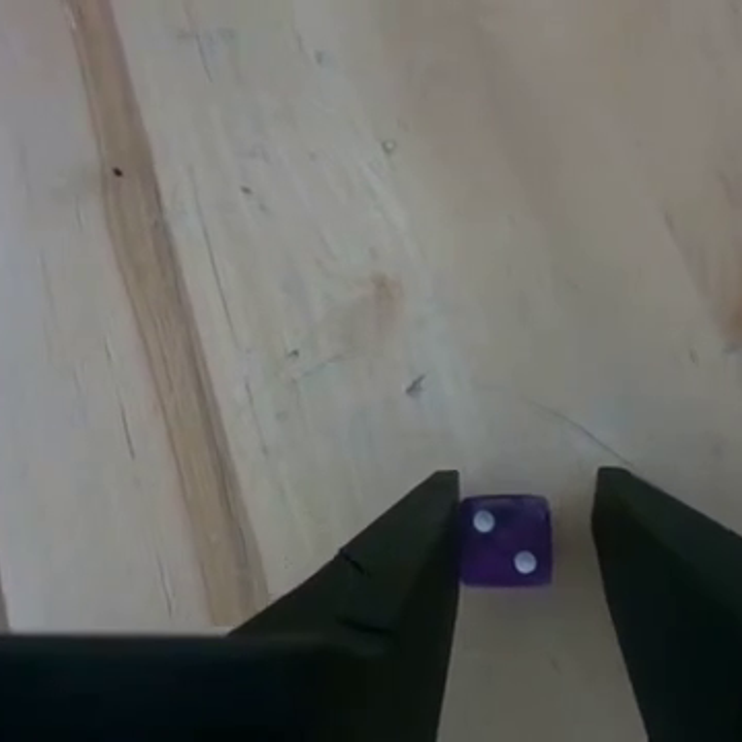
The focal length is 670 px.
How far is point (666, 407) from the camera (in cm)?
11.4
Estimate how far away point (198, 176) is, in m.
0.13
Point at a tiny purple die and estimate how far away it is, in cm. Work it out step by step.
Location: (503, 543)
Endpoints: (507, 495), (507, 586)
Size in pixels = 586 - 495 = 91 px
Actual size ≈ 1.4 cm
Distance from the camera = focal length * actual size / size in pixels = 670 * 1.4 / 91 = 10.3 cm
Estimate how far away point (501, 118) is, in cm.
13.0
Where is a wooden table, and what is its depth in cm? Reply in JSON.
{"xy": [672, 186], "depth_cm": 12.4}
